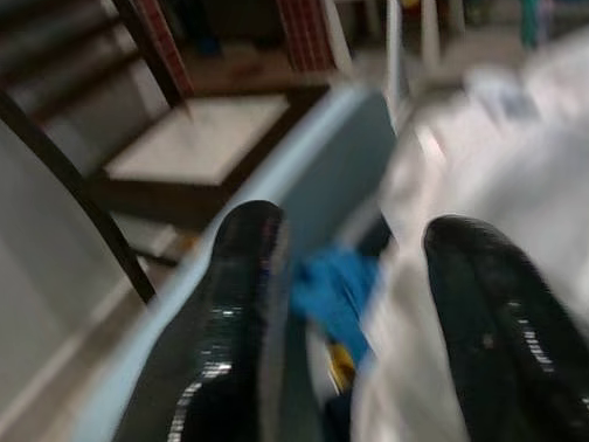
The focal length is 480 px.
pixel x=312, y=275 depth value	0.35 meters
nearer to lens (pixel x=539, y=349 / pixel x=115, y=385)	pixel x=539, y=349
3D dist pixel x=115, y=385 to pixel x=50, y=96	0.89 meters
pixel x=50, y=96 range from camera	0.98 meters
